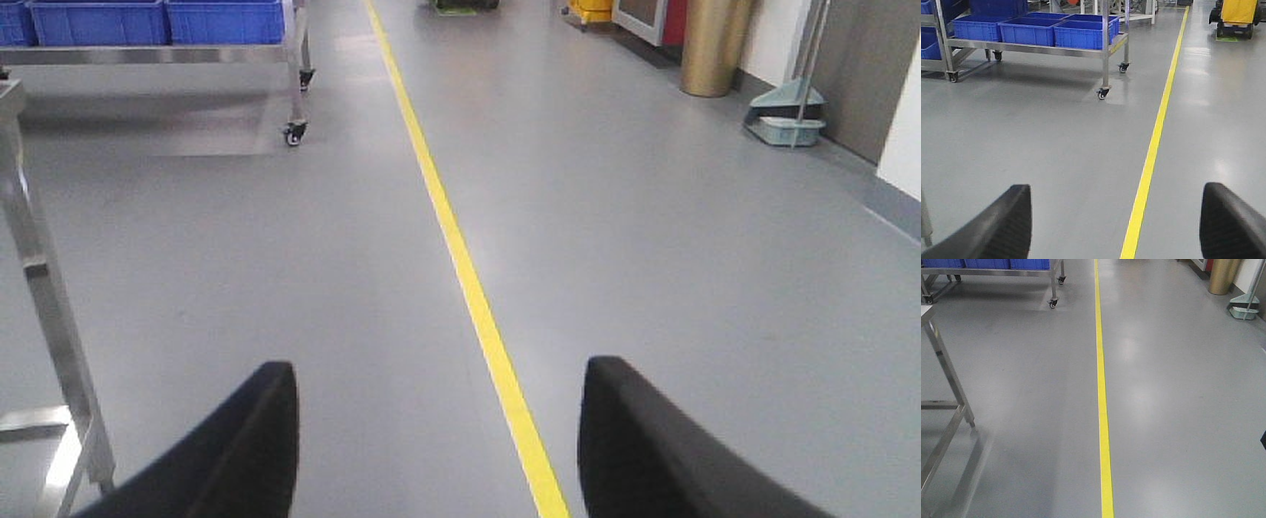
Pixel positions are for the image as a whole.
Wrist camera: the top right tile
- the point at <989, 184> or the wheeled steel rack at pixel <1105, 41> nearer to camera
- The point at <989, 184>.
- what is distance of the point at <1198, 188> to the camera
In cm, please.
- 190.8 centimeters.
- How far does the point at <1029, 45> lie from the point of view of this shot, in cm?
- 302.9 centimeters.
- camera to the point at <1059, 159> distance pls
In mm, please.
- 2173 millimeters.
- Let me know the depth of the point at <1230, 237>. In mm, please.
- 94 millimeters.
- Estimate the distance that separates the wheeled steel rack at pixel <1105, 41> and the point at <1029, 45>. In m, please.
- 0.650 meters.
